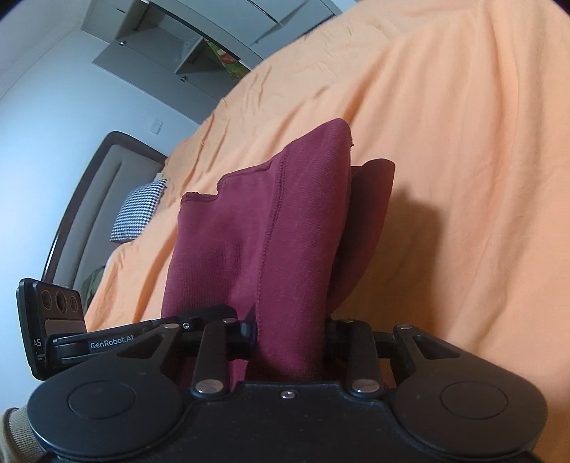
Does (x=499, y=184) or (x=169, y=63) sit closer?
(x=499, y=184)

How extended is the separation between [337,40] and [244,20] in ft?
5.776

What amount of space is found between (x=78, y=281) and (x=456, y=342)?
79.09 inches

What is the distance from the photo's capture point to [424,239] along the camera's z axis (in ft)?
0.608

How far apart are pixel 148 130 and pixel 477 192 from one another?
2.744 metres

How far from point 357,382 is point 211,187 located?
1.677ft

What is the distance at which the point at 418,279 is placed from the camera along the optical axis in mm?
178

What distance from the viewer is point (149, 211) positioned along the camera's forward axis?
4.887ft

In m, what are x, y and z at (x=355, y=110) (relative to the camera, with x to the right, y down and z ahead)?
(0.077, -0.165, 0.290)

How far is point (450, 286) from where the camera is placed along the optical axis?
0.159 m

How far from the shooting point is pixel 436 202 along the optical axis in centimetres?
18.7

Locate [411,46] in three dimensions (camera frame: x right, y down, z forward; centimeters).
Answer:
(15.2, -25.7, 24.5)

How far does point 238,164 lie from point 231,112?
869 mm

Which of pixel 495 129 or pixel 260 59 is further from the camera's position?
pixel 260 59

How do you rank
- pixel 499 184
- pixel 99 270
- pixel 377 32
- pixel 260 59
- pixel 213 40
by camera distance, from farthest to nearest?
1. pixel 260 59
2. pixel 213 40
3. pixel 99 270
4. pixel 377 32
5. pixel 499 184

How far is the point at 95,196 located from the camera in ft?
5.120

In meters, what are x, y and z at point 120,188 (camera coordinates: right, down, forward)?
(-1.321, -0.440, 1.697)

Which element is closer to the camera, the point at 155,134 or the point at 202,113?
the point at 155,134

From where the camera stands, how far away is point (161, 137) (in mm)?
2260

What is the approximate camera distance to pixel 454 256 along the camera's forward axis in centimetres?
16.4

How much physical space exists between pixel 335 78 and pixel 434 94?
0.493 metres

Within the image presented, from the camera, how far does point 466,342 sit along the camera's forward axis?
0.455 feet

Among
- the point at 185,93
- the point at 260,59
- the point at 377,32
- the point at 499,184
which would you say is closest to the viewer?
the point at 499,184
